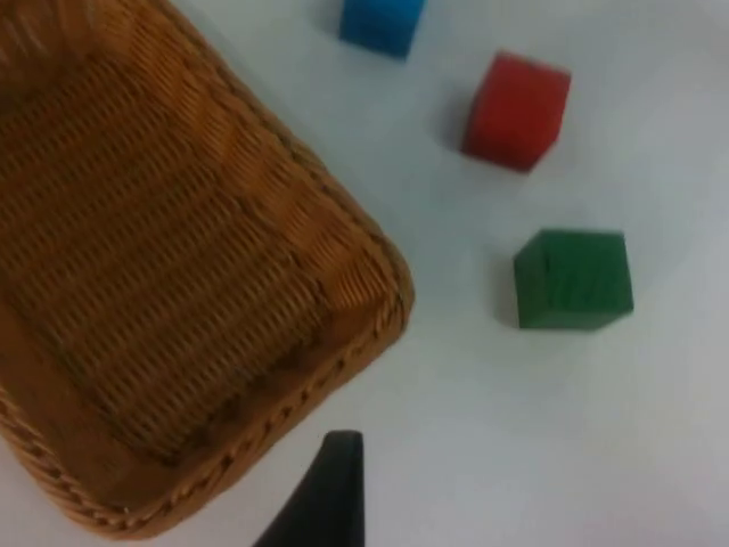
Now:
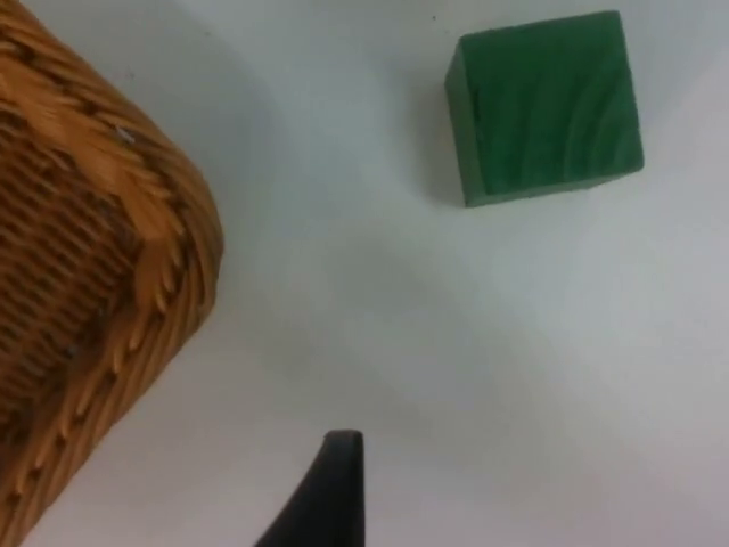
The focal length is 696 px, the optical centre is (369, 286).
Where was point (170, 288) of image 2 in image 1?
[385, 319]
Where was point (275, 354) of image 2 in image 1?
[391, 400]
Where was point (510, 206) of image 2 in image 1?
[546, 336]
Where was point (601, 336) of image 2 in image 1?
[596, 425]
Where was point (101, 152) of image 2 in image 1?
[358, 243]
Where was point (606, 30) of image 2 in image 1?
[616, 243]
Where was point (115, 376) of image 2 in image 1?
[344, 364]
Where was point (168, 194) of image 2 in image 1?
[392, 270]
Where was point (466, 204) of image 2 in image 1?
[521, 328]
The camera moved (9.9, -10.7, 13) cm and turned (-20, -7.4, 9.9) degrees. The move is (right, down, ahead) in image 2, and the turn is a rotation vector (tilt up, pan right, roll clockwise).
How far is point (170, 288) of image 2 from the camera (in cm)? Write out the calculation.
In image 1: (385, 319)
Lens distortion: small
Corrected for the turn = (385, 319) rotated by (20, 7.4, -9.9) degrees = (463, 57)
Disparity in x = 463 - 170 = 293 px
Pixels from centre = 463 - 369 = 94 px
Depth = (focal length * move right - pixels from centre * move ahead) / disparity = (696 * 9.9 - 94 * 13) / 293 = (6890.4 - 1222) / 293 = 5668.4 / 293 = 19.3 cm
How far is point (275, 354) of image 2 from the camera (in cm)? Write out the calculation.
In image 1: (391, 400)
Lens distortion: small
Corrected for the turn = (391, 400) rotated by (20, 7.4, -9.9) degrees = (481, 142)
Disparity in y = 142 - 354 = -212 px
Pixels from centre = 142 - 286 = -144 px
Depth = (focal length * move down - pixels from centre * move ahead) / disparity = (696 * (-10.7) - (-144) * 13) / (-212) = (-7447.2 - (-1872)) / (-212) = -5575.2 / (-212) = 26.3 cm
